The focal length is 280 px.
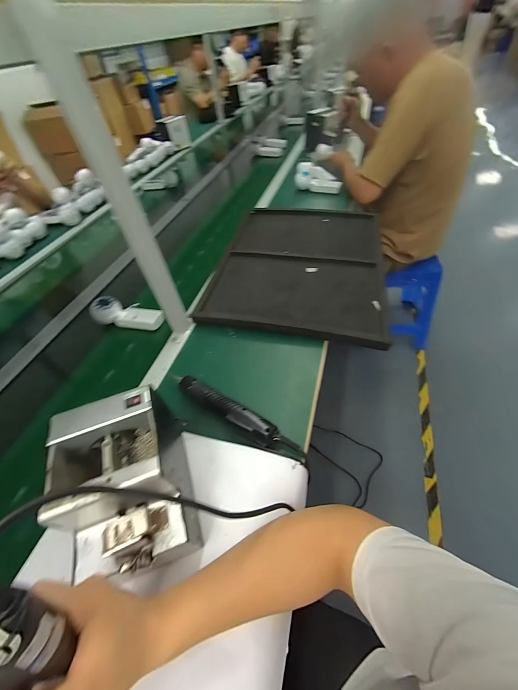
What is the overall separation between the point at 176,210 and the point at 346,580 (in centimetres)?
124.1

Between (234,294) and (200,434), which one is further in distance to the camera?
(234,294)

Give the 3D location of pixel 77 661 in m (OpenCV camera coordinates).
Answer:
(-0.136, 0.237, 0.209)

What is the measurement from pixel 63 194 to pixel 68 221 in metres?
0.120

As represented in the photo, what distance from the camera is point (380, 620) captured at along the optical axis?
24.9cm

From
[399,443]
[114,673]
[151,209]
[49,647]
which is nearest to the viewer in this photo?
[49,647]

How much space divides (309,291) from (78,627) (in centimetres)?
63.1

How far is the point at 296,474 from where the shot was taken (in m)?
0.417

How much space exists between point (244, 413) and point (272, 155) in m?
1.530

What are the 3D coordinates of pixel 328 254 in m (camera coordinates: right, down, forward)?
(0.192, -0.249, 0.772)

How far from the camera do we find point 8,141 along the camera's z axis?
1.961m

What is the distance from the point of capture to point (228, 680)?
0.976 feet

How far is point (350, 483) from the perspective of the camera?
110.8cm

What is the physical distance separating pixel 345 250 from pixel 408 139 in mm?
499

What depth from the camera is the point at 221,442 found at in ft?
1.522

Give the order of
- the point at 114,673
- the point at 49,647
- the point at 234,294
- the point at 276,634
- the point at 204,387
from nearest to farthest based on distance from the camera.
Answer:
1. the point at 49,647
2. the point at 114,673
3. the point at 276,634
4. the point at 204,387
5. the point at 234,294

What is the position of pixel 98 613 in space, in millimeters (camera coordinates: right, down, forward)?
(-131, 219, 229)

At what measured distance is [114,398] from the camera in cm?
35.4

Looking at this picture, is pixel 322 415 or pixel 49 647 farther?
pixel 322 415

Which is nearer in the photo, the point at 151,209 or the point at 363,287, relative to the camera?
the point at 363,287

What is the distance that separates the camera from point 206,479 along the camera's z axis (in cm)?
42.7

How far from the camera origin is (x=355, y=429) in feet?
4.111

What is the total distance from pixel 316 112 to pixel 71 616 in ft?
5.957
